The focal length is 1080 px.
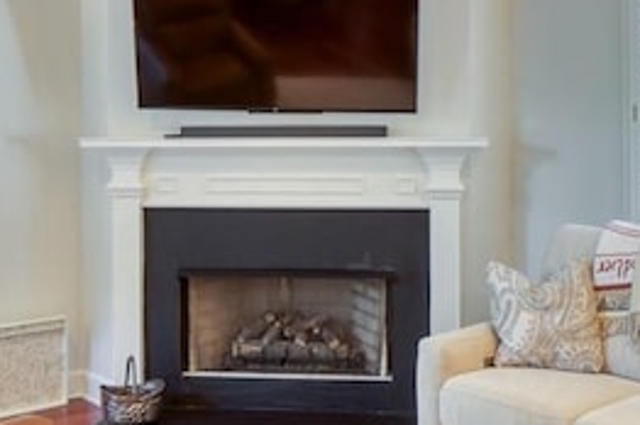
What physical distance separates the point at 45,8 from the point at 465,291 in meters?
2.46

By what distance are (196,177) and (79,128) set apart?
76cm

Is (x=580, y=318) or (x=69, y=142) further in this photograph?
(x=69, y=142)

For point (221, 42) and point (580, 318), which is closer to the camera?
point (580, 318)

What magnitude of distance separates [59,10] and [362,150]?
169 centimetres

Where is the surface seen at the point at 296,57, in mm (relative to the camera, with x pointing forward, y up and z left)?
(5051, 717, 109)

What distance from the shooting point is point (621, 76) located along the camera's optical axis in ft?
15.6

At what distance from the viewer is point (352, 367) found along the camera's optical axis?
5.21 m

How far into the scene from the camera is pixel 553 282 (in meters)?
4.10

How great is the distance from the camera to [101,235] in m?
5.36

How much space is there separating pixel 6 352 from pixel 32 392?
0.84ft

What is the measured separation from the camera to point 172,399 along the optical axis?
17.1 feet

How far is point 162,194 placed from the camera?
16.9ft

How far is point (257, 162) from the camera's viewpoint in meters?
5.07

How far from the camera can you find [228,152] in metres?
5.08

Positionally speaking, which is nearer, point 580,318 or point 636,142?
point 580,318

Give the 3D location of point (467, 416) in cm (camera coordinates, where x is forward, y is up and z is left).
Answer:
(377, -72, -52)

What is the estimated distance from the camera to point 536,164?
511 cm

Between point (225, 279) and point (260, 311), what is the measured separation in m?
0.25

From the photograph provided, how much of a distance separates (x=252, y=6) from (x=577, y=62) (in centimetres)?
150

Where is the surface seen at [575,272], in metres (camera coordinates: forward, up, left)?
(4.10, -0.23, -0.97)
